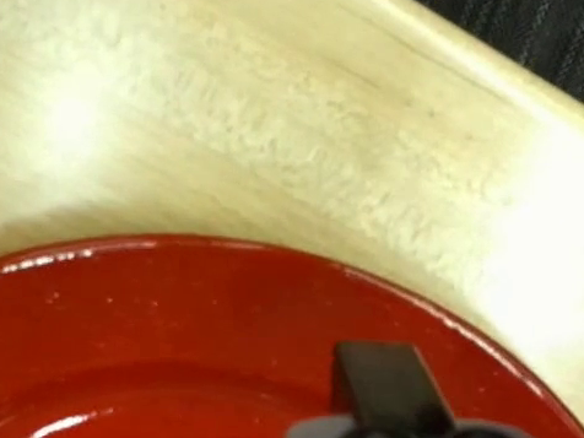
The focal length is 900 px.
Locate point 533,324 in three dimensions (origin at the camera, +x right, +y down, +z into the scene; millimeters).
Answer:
(62, 28, 237)

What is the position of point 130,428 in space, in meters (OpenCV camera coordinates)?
(-0.042, 0.055, 0.229)

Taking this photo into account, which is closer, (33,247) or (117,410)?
(33,247)

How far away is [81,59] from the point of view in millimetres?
216

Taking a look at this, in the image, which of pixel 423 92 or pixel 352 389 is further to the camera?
pixel 423 92

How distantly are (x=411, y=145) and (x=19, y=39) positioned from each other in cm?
9.7

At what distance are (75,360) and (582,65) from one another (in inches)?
43.59

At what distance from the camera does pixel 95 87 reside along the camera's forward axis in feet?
0.71

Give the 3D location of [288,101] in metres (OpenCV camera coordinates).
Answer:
(-0.001, -0.028, 0.221)

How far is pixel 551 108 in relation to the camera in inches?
8.90

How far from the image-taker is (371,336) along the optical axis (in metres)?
0.22

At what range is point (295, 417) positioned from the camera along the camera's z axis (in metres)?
0.23

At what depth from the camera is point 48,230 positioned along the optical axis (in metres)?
0.22

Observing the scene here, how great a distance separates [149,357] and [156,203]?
0.127 ft

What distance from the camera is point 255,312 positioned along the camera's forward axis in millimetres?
215

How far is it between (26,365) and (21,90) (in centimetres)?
6.7

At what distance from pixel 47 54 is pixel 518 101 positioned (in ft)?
0.37

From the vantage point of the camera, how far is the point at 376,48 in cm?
22.0

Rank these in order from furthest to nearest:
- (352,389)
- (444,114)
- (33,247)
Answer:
1. (444,114)
2. (33,247)
3. (352,389)

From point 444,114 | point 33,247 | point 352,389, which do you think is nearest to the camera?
point 352,389

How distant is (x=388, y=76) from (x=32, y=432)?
0.13 metres

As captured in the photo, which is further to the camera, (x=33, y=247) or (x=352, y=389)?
(x=33, y=247)

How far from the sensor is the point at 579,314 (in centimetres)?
23.7
